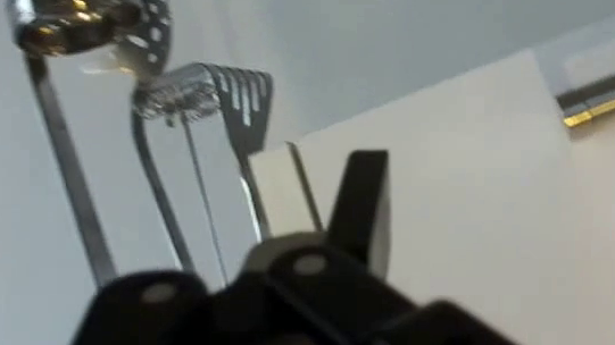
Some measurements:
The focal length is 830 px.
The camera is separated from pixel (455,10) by 73.1 cm.
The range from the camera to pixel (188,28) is 79.2 cm.
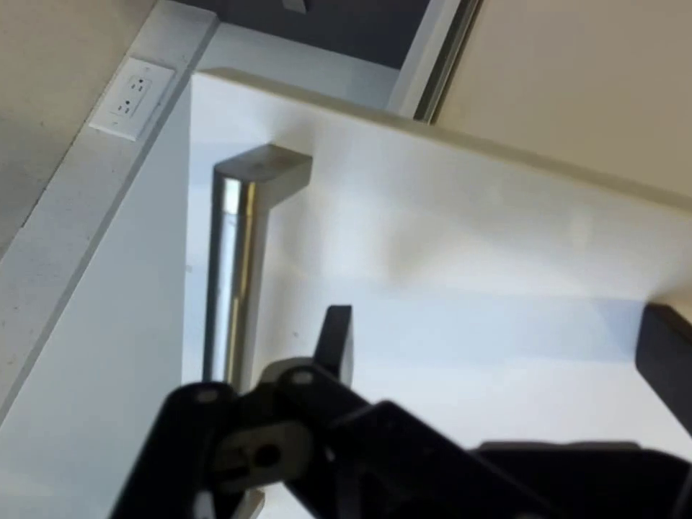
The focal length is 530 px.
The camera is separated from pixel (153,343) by 74.4 cm.
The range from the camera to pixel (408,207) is 16.1 cm.
